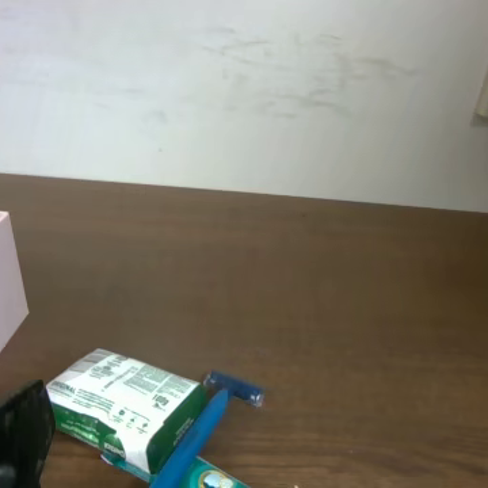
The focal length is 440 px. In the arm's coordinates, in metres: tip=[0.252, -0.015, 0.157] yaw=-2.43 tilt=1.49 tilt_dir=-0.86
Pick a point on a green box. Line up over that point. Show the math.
Green box: at (125, 399)
Where the gripper would land: below the picture
Error right in the picture ≈ -0.065 m
Error up in the picture ≈ 0.110 m
Picture right, in the arm's axes = (cos(yaw), sin(yaw)) = (cos(-2.43), sin(-2.43)) = (-0.757, -0.653)
Picture up, in the arm's axes = (-sin(yaw), cos(yaw)) = (0.653, -0.757)
Move = error right × picture right + error up × picture up = -0.065 × (-0.757, -0.653) + 0.110 × (0.653, -0.757) = (0.121, -0.041) m
New position = tip + move = (0.252, -0.015) + (0.121, -0.041) = (0.373, -0.056) m
Distance to move = √(0.121² + (-0.041)²) = 0.128 m
Lined up before the move (within 0.02 m)? 0.128 ≥ 0.02, so no
